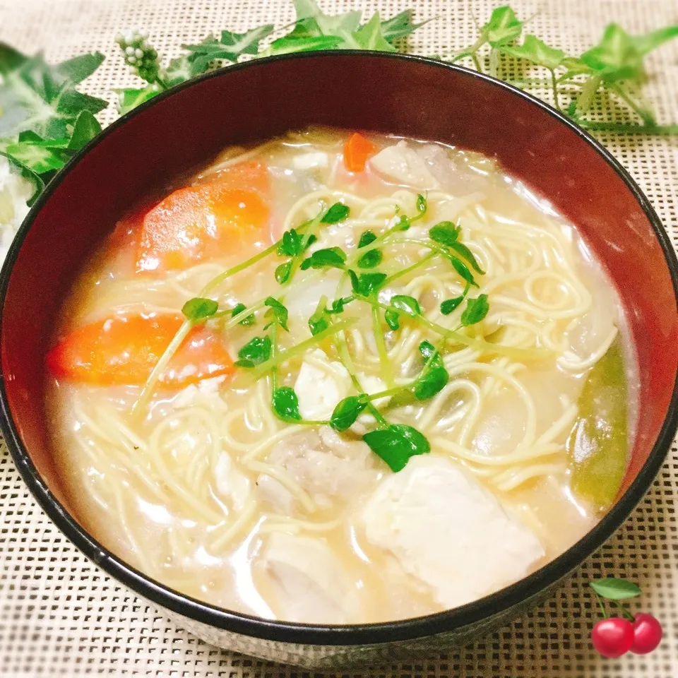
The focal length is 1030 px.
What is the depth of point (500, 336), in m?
0.251
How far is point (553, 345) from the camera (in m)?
0.249
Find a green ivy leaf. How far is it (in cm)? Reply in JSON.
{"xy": [229, 44], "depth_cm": 29.9}
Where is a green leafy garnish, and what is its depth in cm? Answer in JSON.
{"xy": [397, 444], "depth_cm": 22.9}
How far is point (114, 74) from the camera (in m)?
0.309
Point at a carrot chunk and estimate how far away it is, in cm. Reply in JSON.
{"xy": [138, 352], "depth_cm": 24.8}
